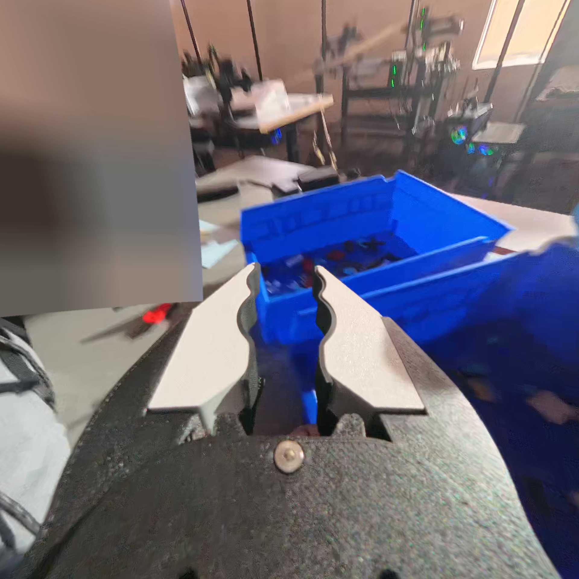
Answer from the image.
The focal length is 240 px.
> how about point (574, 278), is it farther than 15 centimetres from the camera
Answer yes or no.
yes
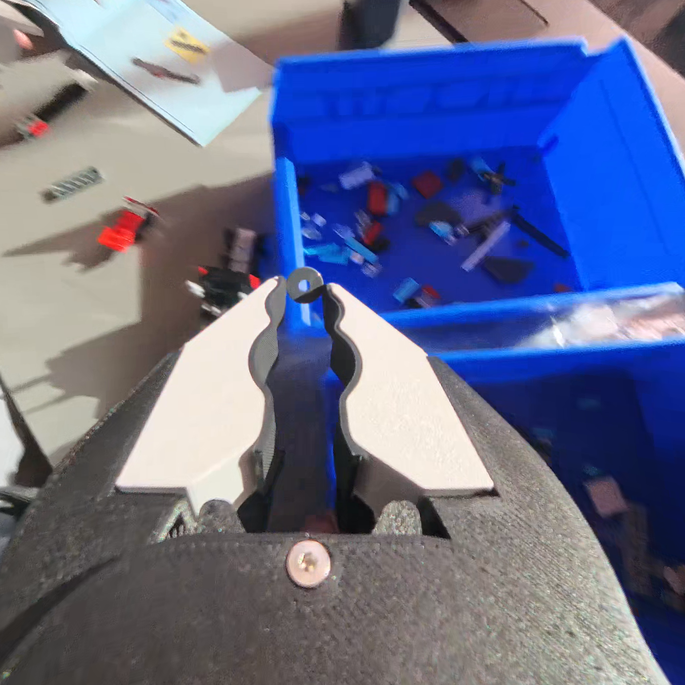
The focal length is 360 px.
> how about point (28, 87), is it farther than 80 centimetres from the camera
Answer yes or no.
no
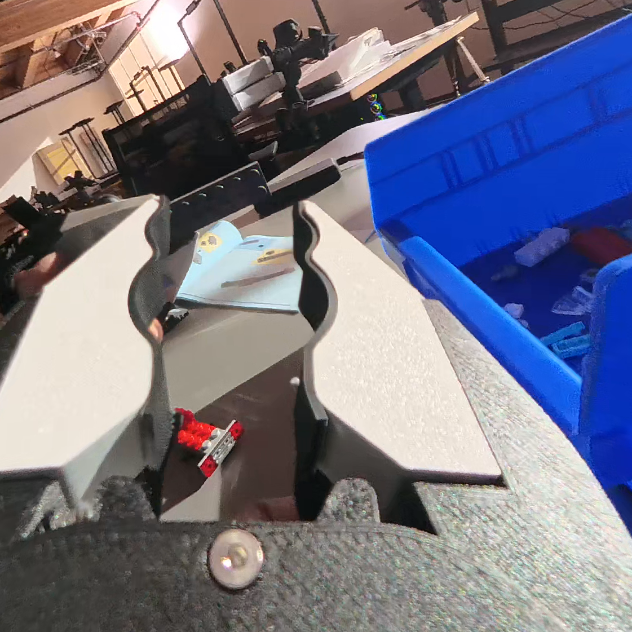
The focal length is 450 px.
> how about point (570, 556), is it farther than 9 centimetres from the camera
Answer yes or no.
no
